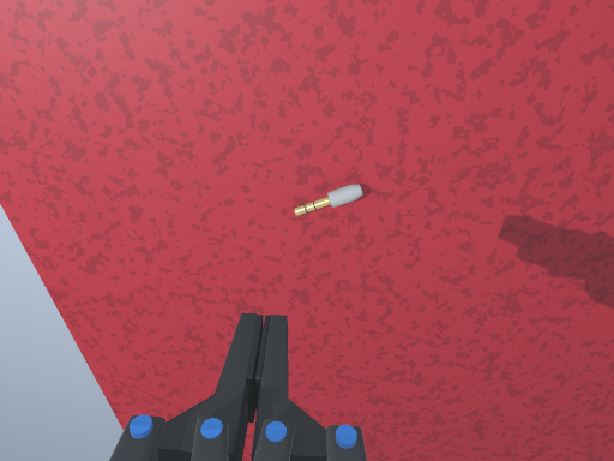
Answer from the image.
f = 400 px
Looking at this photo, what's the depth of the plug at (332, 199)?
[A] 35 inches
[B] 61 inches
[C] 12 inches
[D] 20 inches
[C] 12 inches
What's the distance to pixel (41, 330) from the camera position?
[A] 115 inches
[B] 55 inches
[B] 55 inches
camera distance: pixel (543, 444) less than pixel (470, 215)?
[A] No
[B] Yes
[A] No
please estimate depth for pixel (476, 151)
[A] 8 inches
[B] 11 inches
[B] 11 inches
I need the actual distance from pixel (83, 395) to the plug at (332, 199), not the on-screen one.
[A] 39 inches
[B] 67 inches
[B] 67 inches
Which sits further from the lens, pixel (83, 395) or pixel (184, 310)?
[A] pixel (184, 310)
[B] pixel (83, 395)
[B] pixel (83, 395)
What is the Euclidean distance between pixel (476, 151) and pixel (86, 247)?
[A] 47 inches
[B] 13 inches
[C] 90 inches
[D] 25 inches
[B] 13 inches
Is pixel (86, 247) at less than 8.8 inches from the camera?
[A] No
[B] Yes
[A] No
